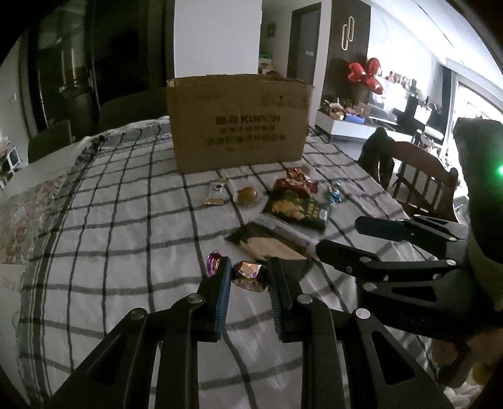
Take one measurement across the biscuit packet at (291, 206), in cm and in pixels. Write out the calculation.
Actual span: about 8.6 cm
Opposite edges: (268, 199), (327, 219)
Span in the image = sqrt((327 - 268)^2 + (219 - 199)^2) = 62 px
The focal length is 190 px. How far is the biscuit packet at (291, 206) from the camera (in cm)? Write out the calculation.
Depth = focal length * actual span / span in the image = 190 * 8.6 / 62 = 26.4 cm
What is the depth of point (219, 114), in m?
0.257
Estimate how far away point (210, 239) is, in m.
0.222
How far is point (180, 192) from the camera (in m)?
0.282
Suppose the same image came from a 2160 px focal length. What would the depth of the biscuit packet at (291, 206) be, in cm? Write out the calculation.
Depth = focal length * actual span / span in the image = 2160 * 8.6 / 62 = 299.6 cm
